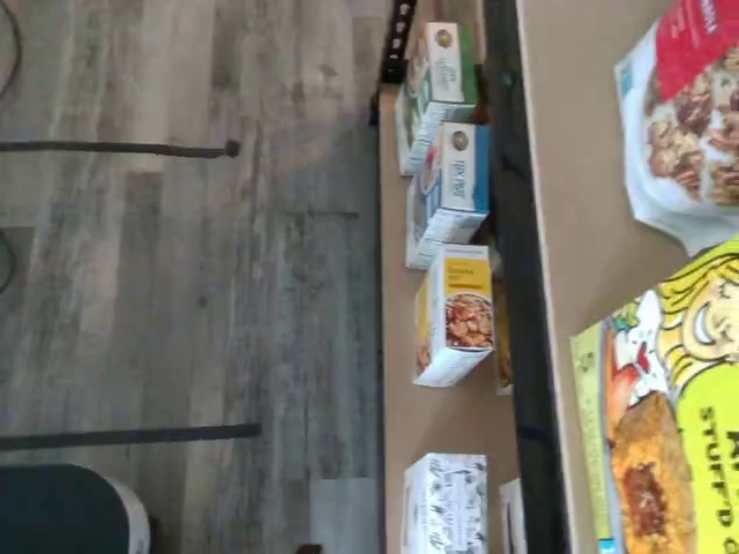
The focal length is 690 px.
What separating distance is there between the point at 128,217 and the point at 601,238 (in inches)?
36.35

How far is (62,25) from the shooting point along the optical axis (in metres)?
1.241

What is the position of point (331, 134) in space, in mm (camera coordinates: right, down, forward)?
(-83, -271, 1218)

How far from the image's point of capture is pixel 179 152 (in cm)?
117.1

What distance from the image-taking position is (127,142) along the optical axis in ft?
3.831

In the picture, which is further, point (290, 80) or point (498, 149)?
point (290, 80)

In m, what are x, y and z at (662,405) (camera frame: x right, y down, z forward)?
(0.101, 0.042, 0.251)

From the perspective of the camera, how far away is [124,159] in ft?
3.791

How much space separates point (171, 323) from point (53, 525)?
1.491 feet

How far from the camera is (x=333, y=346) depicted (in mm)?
1077

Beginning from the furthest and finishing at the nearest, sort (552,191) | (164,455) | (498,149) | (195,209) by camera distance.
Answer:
(195,209) → (164,455) → (498,149) → (552,191)

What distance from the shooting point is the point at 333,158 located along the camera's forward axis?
1199 mm

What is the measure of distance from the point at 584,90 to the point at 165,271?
837 mm

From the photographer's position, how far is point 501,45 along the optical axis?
431 mm

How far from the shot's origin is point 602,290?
344 mm

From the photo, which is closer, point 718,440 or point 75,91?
point 718,440

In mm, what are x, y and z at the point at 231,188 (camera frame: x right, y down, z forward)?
(-245, -167, 1155)

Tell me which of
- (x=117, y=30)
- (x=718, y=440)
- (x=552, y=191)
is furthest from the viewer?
(x=117, y=30)

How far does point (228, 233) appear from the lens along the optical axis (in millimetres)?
1124

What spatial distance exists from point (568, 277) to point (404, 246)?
72.8 centimetres

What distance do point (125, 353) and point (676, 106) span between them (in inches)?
35.23

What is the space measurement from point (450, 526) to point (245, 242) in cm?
57.8

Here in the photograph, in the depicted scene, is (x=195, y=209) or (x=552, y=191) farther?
(x=195, y=209)
